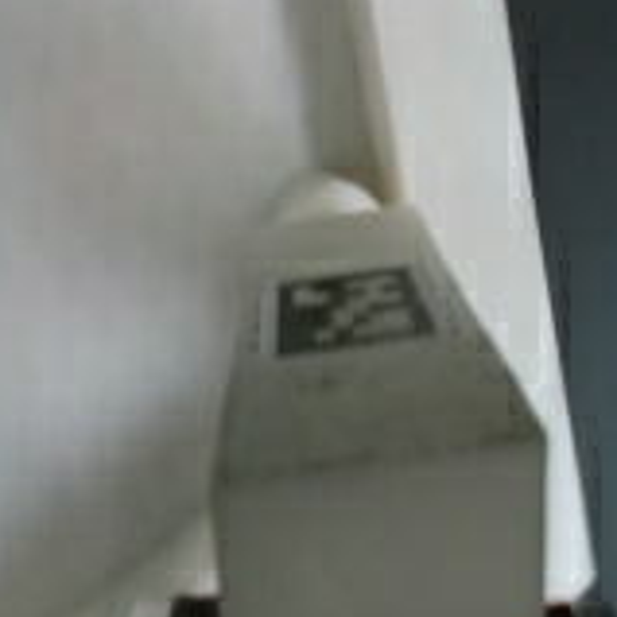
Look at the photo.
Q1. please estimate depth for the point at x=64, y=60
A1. 14.2 centimetres.

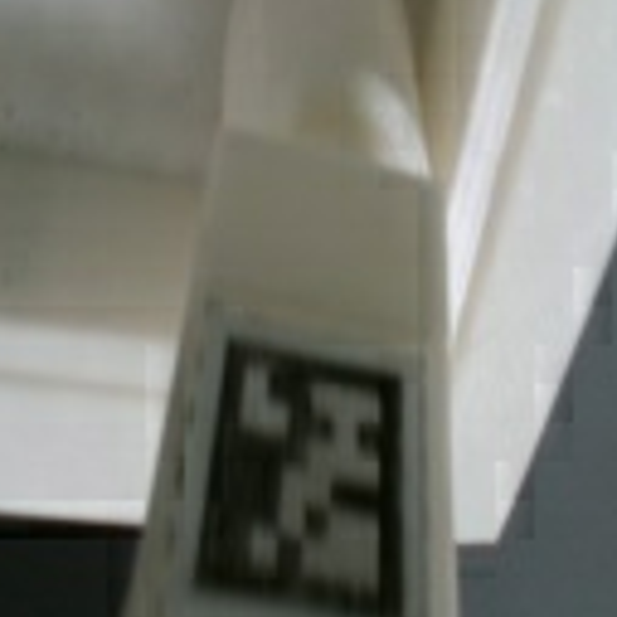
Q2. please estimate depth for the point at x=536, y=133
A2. 11.5 centimetres.

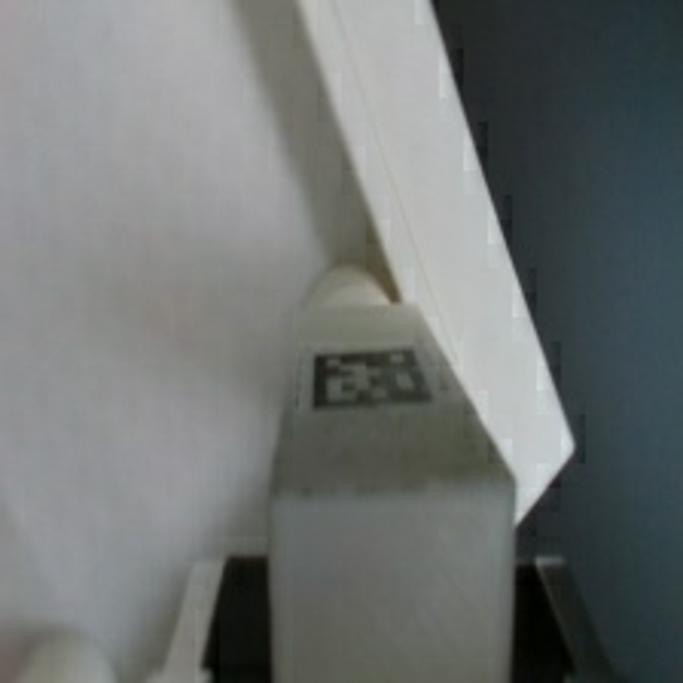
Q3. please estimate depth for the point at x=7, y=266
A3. 14.3 centimetres.

